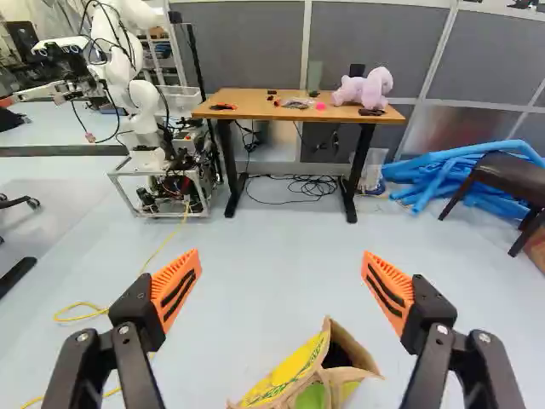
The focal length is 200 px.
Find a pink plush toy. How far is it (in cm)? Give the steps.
Position in the image: (368, 91)
Edge pixels: (341, 87), (392, 87)
Size in the image = 392 - 341 = 51 px
Physical size ≈ 26.6 cm
Depth = focal length × physical size / size in the image = 200 × 26.6 / 51 = 104.3 cm
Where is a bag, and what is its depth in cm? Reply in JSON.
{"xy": [317, 378], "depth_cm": 59.1}
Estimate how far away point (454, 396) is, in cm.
74.9
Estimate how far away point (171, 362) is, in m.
0.835
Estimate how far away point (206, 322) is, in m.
0.952
